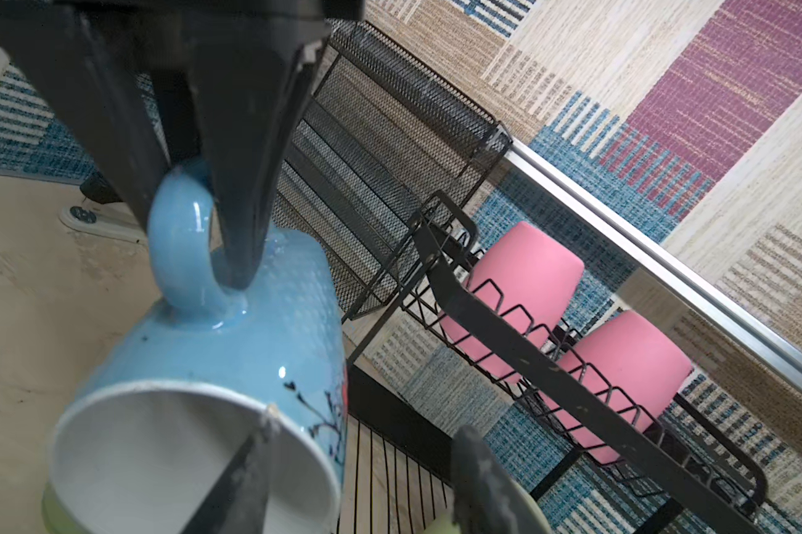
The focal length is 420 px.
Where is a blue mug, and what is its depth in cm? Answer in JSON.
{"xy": [224, 351], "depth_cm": 11.3}
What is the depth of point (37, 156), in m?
0.56
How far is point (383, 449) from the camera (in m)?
0.50
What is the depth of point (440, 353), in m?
0.67
